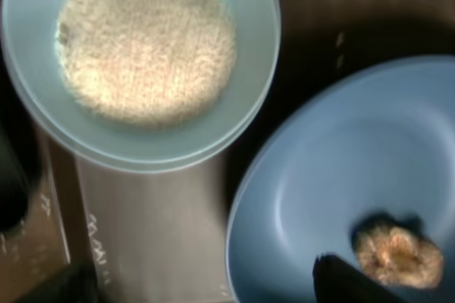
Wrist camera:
Operator: is the blue bowl at <406, 144> more right than the gripper fingers
(yes/no)
Robot: yes
Operator: Tell me the distance from the viewpoint to the blue bowl at <406, 144>. Reply in plain English.
Robot: The camera sees the blue bowl at <406, 144> at a depth of 22.4 centimetres.
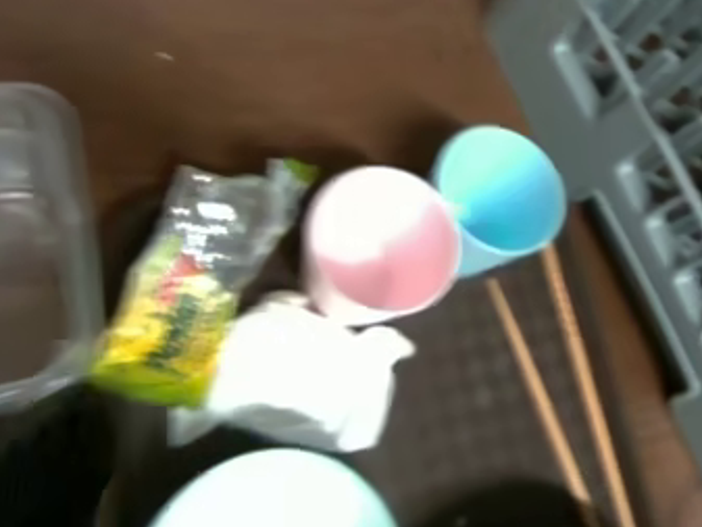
Operator: is the small light-blue cup at <496, 173> more right than the gripper fingers
(yes/no)
Robot: yes
Operator: Tell me the distance from the viewpoint to the small light-blue cup at <496, 173>. Reply in plain English.
Robot: The camera sees the small light-blue cup at <496, 173> at a depth of 40.5 centimetres.
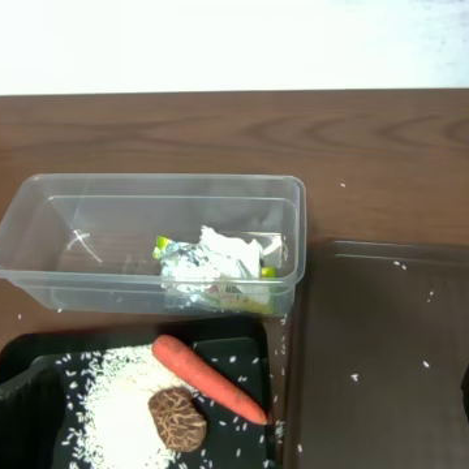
Operator: is the carrot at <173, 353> more right than the gripper fingers
(yes/no)
Robot: no
Operator: Tell me the distance from the viewpoint to the carrot. Reply in plain English.
Robot: The camera sees the carrot at a depth of 42.3 centimetres.
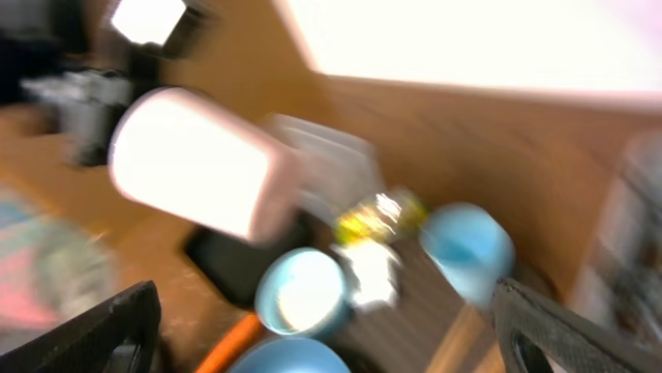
Operator: is the blue bowl at <293, 355> more right than the gripper fingers
(yes/no)
Robot: no
Operator: Tell me the distance from the viewpoint to the blue bowl at <293, 355>. Reply in plain English.
Robot: The camera sees the blue bowl at <293, 355> at a depth of 40.0 centimetres.
